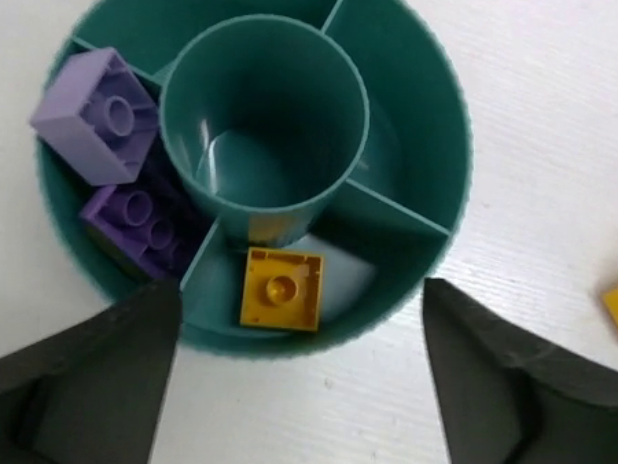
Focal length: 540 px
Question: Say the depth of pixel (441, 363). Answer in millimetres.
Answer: 128mm

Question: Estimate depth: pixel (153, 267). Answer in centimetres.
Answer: 21.1cm

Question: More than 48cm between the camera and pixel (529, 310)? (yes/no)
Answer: No

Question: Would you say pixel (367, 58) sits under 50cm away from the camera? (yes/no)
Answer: Yes

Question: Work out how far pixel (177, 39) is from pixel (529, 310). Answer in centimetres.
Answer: 22.1cm

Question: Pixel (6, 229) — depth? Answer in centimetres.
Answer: 25.9cm

